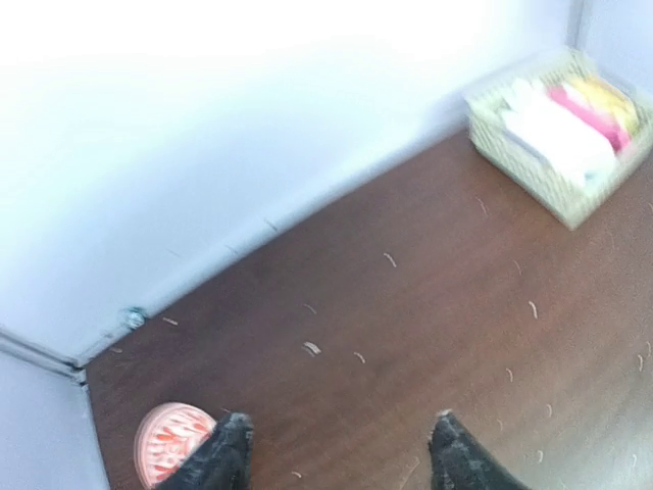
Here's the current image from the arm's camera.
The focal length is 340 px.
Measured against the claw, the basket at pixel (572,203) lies right.
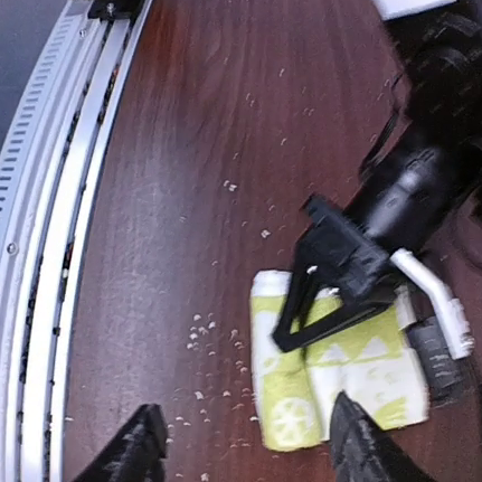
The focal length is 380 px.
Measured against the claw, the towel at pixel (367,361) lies right.
